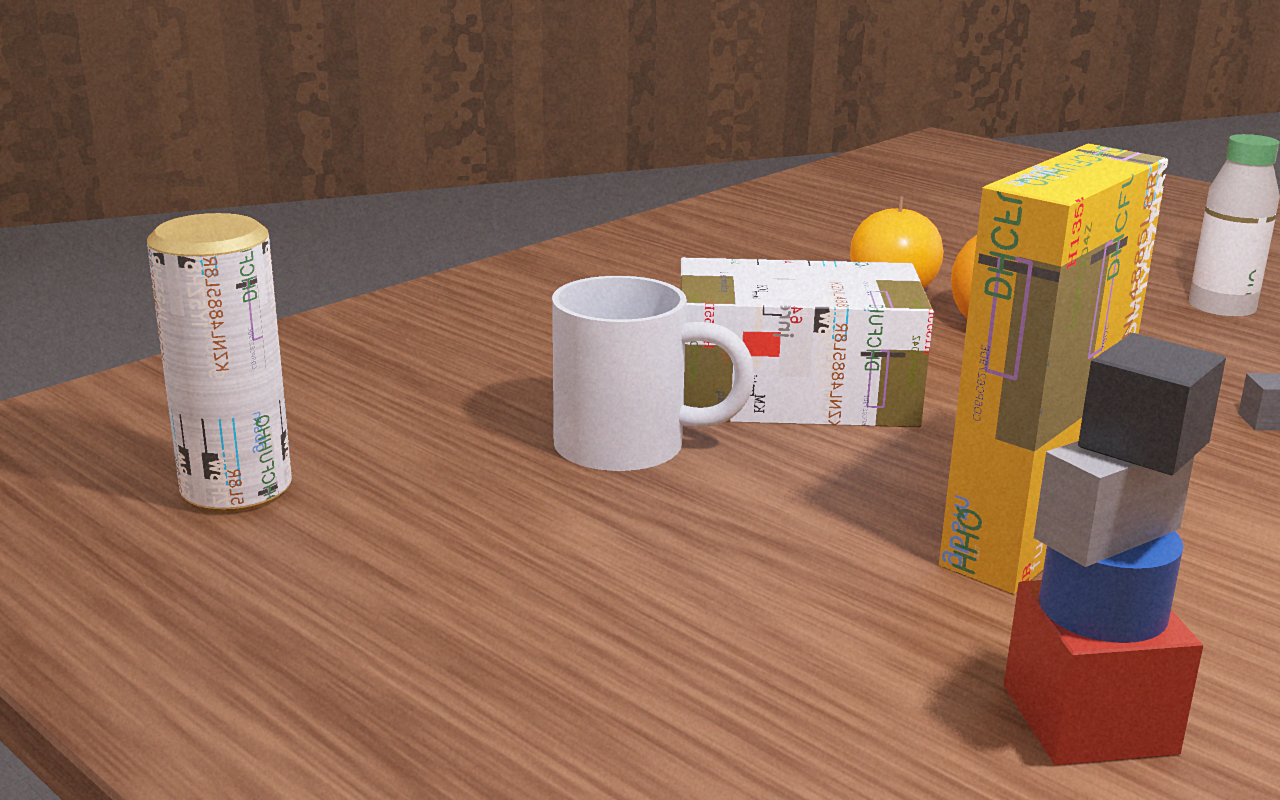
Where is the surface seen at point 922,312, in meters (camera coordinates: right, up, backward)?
(0.149, 0.046, -0.751)

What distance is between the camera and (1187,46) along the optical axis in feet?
15.181

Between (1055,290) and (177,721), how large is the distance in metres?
0.376

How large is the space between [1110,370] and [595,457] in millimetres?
307

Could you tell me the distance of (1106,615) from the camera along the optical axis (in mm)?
499

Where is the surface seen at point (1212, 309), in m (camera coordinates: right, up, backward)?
(0.380, 0.060, -0.949)

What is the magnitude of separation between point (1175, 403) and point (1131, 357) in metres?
0.024

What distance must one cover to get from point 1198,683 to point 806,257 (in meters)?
0.536

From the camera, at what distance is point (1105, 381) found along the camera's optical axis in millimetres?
482

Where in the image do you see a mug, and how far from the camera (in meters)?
(631, 372), 0.704 meters

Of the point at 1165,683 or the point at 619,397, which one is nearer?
the point at 1165,683

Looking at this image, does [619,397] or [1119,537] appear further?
[619,397]

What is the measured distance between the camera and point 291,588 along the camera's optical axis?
61.8 cm

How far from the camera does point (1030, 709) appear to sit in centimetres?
53.5

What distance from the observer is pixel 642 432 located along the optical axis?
720 mm

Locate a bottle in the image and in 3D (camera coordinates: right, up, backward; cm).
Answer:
(1237, 229), at (38.6, 11.0, -92.3)

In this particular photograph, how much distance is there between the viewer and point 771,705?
1.794ft

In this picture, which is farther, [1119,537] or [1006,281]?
[1006,281]

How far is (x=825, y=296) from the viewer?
0.766m
